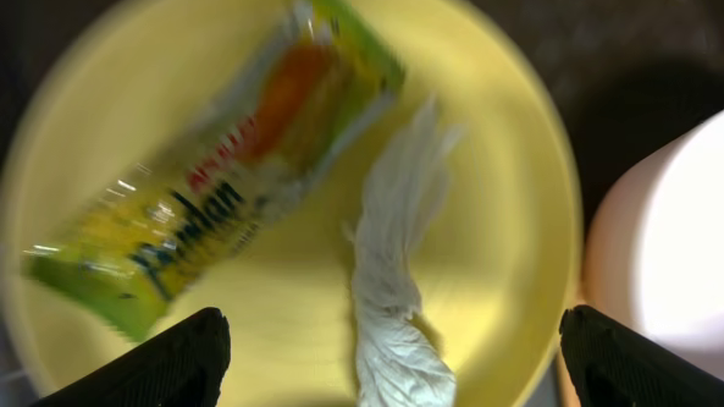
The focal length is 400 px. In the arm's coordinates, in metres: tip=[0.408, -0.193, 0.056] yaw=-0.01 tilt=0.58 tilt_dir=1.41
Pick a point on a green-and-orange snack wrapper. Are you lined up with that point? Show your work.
Green-and-orange snack wrapper: pixel (188, 204)
Spot straight below the gripper: (375, 293)
Error right in the picture ≈ -0.067 m
Error up in the picture ≈ 0.032 m
Picture right, in the arm's axes = (cos(yaw), sin(yaw)) = (cos(-0.01), sin(-0.01)) = (1.000, -0.010)
Picture up, in the arm's axes = (-sin(yaw), cos(yaw)) = (0.010, 1.000)
Move = error right · picture right + error up · picture up = -0.067 · (1.000, -0.010) + 0.032 · (0.010, 1.000) = (-0.067, 0.033) m
New position = tip + move = (0.408, -0.193) + (-0.067, 0.033) = (0.341, -0.160) m
Length of the move = √((-0.067)² + 0.033²) = 0.075 m
Lined up (within 0.02 m)? 0.075 ≥ 0.02, so no
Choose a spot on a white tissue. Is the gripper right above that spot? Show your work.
White tissue: pixel (405, 377)
Spot straight below the gripper: (375, 293)
Error right in the picture ≈ 0.011 m
Error up in the picture ≈ -0.031 m
Picture right, in the arm's axes = (cos(yaw), sin(yaw)) = (cos(-0.01), sin(-0.01)) = (1.000, -0.010)
Picture up, in the arm's axes = (-sin(yaw), cos(yaw)) = (0.010, 1.000)
Move = error right · picture right + error up · picture up = 0.011 · (1.000, -0.010) + (-0.031) · (0.010, 1.000) = (0.011, -0.031) m
New position = tip + move = (0.408, -0.193) + (0.011, -0.031) = (0.419, -0.224) m
Length of the move = √(0.011² + (-0.031)²) = 0.033 m
Lined up (within 0.02 m)? 0.033 ≥ 0.02, so no
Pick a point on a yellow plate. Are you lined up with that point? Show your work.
Yellow plate: pixel (144, 69)
Spot straight below the gripper: (375, 293)
Error right in the picture ≈ -0.085 m
Error up in the picture ≈ 0.080 m
Picture right, in the arm's axes = (cos(yaw), sin(yaw)) = (cos(-0.01), sin(-0.01)) = (1.000, -0.010)
Picture up, in the arm's axes = (-sin(yaw), cos(yaw)) = (0.010, 1.000)
Move = error right · picture right + error up · picture up = -0.085 · (1.000, -0.010) + 0.080 · (0.010, 1.000) = (-0.084, 0.081) m
New position = tip + move = (0.408, -0.193) + (-0.084, 0.081) = (0.324, -0.112) m
Length of the move = √((-0.084)² + 0.081²) = 0.117 m
Lined up (within 0.02 m)? 0.117 ≥ 0.02, so no
